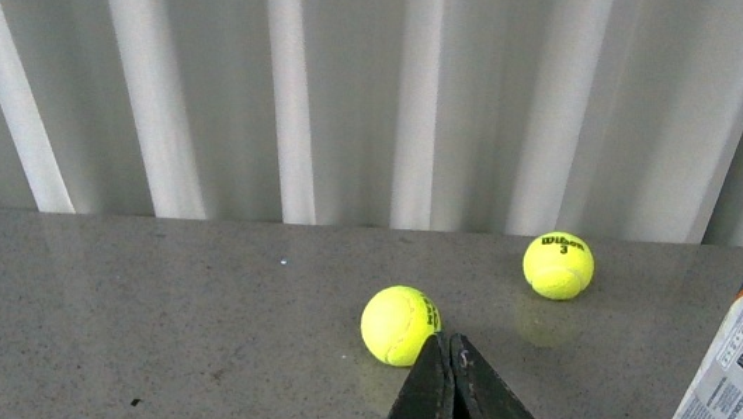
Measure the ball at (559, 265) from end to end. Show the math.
True size ≈ 6.8 cm
Opposite edges: (523, 265), (593, 265)
Apparent size = 593 − 523 = 70 px
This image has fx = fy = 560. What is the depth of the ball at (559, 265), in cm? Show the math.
Distance from the camera = focal length × true size ÷ apparent size = 560 × 6.8 ÷ 70 = 54.4 cm
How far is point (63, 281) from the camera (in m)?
0.565
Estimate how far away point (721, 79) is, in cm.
58.1
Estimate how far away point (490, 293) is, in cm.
58.8
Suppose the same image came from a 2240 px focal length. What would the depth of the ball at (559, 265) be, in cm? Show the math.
Distance from the camera = focal length × true size ÷ apparent size = 2240 × 6.8 ÷ 70 = 217.6 cm
